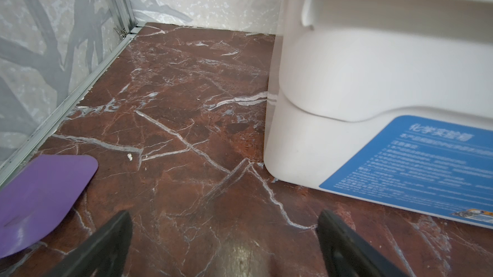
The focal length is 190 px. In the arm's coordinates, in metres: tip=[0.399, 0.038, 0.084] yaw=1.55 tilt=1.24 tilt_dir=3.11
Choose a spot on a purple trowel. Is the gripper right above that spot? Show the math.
Purple trowel: at (24, 196)
Where the gripper would land: (221, 254)
Gap right in the image ≈ -0.161 m
Gap up in the image ≈ 0.035 m
Image right, in the arm's axes = (cos(yaw), sin(yaw)) = (cos(1.55), sin(1.55)) = (0.021, 1.000)
Image up, in the arm's axes = (-sin(yaw), cos(yaw)) = (-1.000, 0.021)
Move = gap right × image right + gap up × image up = -0.161 × (0.021, 1.000) + 0.035 × (-1.000, 0.021) = (-0.038, -0.160) m
New position = tip + move = (0.399, 0.038) + (-0.038, -0.160) = (0.361, -0.122) m
Distance to move = √((-0.038)² + (-0.160)²) = 0.164 m
Lined up (within 0.02 m)? 0.164 ≥ 0.02, so no
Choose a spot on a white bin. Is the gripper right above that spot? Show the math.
White bin: at (364, 78)
Where the gripper would land: (221, 254)
Gap right in the image ≈ 0.058 m
Gap up in the image ≈ 0.034 m
Image right, in the arm's axes = (cos(yaw), sin(yaw)) = (cos(1.55), sin(1.55)) = (0.021, 1.000)
Image up, in the arm's axes = (-sin(yaw), cos(yaw)) = (-1.000, 0.021)
Move = gap right × image right + gap up × image up = 0.058 × (0.021, 1.000) + 0.034 × (-1.000, 0.021) = (-0.033, 0.059) m
New position = tip + move = (0.399, 0.038) + (-0.033, 0.059) = (0.366, 0.097) m
Distance to move = √((-0.033)² + 0.059²) = 0.068 m
Lined up (within 0.02 m)? 0.068 ≥ 0.02, so no
